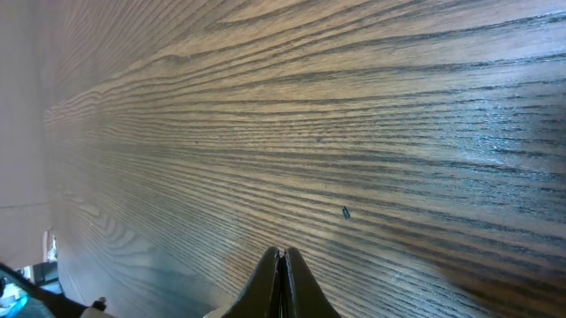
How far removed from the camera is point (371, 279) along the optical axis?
0.108 meters

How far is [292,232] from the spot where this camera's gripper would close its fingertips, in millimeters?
41

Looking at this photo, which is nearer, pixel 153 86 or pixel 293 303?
pixel 293 303

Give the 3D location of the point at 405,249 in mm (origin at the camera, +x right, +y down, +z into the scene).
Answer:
(43, 32, 98)

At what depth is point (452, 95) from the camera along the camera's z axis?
85mm

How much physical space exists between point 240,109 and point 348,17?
73mm

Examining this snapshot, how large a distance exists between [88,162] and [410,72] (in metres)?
0.435

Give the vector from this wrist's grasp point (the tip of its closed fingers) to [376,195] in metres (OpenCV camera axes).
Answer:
(0.035, -0.021, 0.009)

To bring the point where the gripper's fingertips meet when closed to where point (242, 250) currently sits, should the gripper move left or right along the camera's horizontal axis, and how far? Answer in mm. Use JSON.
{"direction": "left", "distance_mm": 21}

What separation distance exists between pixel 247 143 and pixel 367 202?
72 millimetres

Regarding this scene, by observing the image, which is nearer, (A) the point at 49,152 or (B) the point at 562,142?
(B) the point at 562,142

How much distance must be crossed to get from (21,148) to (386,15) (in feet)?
2.824

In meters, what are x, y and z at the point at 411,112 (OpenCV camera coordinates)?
(0.043, -0.015, 0.093)

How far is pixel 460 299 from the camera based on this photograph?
0.286 ft

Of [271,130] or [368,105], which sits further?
[271,130]

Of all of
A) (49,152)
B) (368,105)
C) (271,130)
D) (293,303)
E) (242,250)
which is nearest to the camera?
(293,303)

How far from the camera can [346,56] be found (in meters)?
0.108

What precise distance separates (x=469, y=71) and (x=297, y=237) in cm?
9.2

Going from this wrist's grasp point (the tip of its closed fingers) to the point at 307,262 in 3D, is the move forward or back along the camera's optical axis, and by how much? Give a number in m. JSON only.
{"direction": "forward", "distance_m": 0.035}

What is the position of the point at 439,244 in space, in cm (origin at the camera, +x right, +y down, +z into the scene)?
(5.0, 2.8, 9.0)

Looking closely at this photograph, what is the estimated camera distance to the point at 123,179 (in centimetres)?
29.8

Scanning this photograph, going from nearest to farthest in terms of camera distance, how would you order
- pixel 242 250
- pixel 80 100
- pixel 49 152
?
pixel 242 250
pixel 80 100
pixel 49 152

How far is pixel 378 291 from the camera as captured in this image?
4.18 inches

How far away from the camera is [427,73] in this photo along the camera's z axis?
8.9cm

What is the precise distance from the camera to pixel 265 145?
143 mm

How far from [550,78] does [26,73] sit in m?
0.897

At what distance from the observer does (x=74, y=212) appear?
494mm
